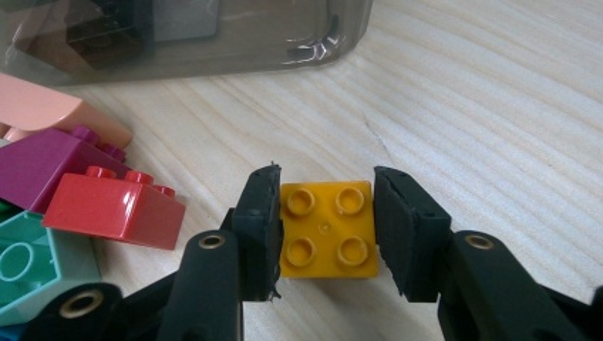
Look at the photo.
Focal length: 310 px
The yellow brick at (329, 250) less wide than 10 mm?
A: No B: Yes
A
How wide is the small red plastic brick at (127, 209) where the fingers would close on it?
19 mm
